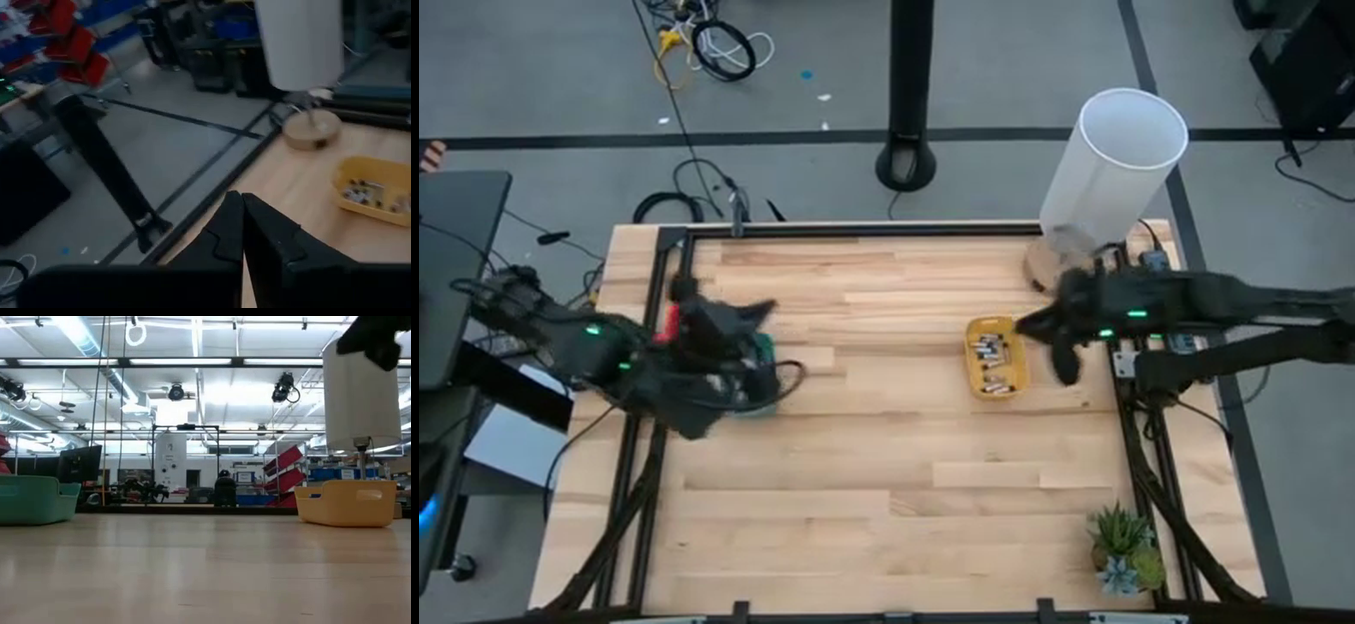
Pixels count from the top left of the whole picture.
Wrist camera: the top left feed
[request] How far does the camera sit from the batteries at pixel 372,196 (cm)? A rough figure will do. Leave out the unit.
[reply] 51
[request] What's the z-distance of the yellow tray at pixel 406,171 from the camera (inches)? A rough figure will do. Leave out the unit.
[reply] 19
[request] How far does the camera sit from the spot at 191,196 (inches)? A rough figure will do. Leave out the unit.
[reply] 77
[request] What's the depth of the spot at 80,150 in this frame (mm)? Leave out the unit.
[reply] 1261
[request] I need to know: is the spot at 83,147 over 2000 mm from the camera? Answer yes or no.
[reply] no
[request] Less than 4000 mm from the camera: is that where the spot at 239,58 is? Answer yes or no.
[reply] yes
